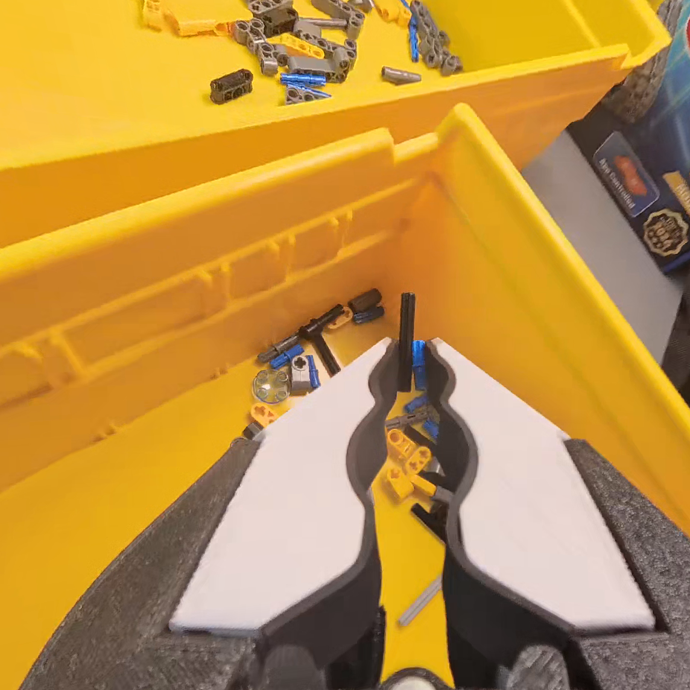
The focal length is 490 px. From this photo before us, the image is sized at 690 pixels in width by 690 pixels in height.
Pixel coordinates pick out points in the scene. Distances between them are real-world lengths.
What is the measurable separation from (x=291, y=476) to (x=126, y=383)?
0.11 m

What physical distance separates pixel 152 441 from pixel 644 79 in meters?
0.33

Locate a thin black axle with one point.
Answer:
(406, 339)

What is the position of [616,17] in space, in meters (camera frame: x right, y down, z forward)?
(0.135, -0.160, 0.239)

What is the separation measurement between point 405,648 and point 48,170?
198mm

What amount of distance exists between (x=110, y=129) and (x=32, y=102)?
0.096 ft

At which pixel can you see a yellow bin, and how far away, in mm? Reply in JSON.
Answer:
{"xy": [591, 377], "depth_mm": 168}

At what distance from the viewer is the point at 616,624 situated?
5.5 centimetres

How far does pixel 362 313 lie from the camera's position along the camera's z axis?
0.24 meters

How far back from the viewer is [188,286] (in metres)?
0.15

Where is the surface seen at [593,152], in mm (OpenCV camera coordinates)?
(176, -132, 331)

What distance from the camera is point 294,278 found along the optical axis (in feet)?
0.61

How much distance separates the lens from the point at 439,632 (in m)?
0.19

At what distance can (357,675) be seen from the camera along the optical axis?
17.3cm

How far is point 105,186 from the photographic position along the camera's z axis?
137mm

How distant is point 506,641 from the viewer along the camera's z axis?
63 mm

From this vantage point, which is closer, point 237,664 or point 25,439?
point 237,664
